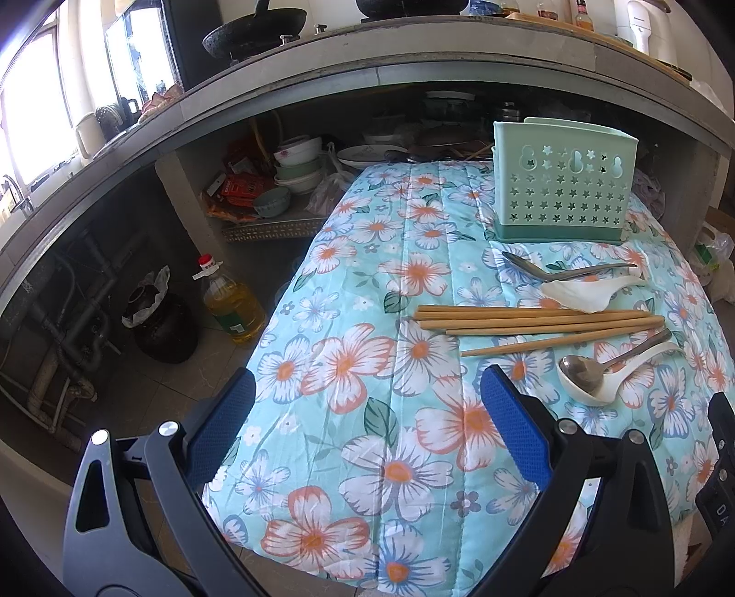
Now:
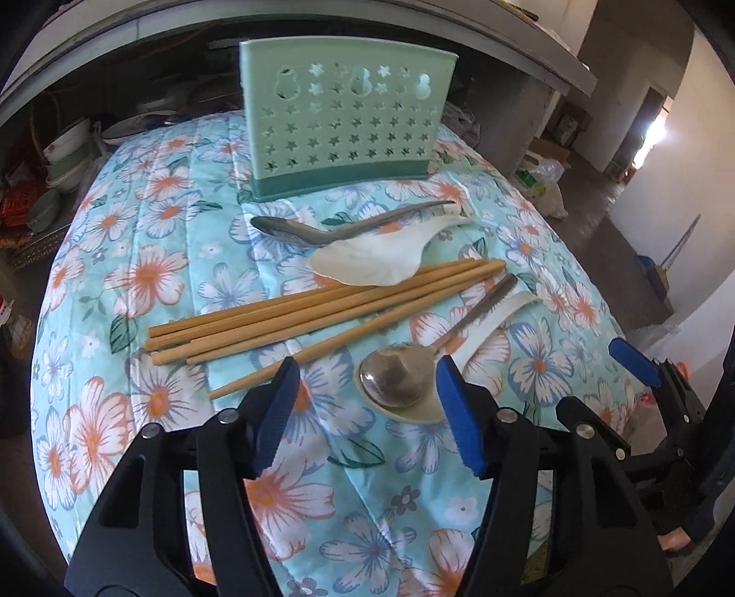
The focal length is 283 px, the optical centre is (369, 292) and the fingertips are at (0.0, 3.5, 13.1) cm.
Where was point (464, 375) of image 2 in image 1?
[620, 388]
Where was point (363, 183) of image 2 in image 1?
[575, 242]
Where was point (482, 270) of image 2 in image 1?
[648, 320]
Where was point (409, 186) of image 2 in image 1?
[607, 249]
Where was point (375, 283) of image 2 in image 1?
[577, 309]
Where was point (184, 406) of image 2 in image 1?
[439, 356]
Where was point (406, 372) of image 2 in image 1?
[587, 372]
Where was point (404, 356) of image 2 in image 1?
[587, 364]
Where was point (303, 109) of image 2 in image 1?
[538, 178]
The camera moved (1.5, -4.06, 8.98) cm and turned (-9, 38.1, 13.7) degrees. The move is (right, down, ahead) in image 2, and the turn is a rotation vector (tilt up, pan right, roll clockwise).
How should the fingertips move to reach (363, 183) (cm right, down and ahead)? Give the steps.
Same point in image 1: (575, 242)
Lens distortion: too large to triangulate
Depth ≈ 24.6 cm
Right of the camera ≈ -0.5 cm
Down from the camera ≈ -9.9 cm
Offset = (right, down, depth) - fingertips = (-0.5, -9.9, 24.6) - (0.0, 3.5, 13.1) = (-0.5, -13.4, 11.5) cm
Would the fingertips close on that exact spot? no
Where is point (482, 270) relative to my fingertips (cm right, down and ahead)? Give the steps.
Same point in image 1: (648, 320)
Lens distortion: too large to triangulate
Depth ≈ 20.8 cm
Right of the camera ≈ 8.8 cm
Down from the camera ≈ -1.7 cm
Offset = (right, down, depth) - fingertips = (8.8, -1.7, 20.8) - (0.0, 3.5, 13.1) = (8.8, -5.2, 7.7) cm
Would the fingertips close on that exact spot? no
